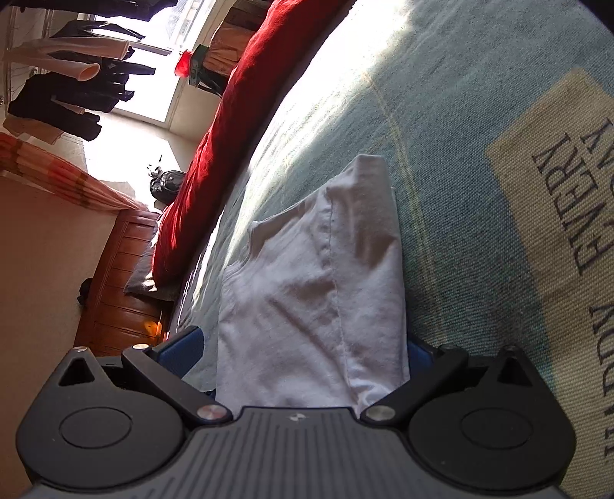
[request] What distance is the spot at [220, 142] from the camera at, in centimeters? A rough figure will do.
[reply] 72cm.
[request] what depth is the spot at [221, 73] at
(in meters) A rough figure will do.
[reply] 1.51m.
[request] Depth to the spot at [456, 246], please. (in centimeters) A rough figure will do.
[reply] 11cm.
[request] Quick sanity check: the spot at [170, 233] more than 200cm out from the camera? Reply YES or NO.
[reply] NO.
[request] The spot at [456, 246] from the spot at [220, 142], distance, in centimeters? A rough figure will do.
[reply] 75cm.
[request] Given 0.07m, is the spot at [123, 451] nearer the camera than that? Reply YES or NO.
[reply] YES.
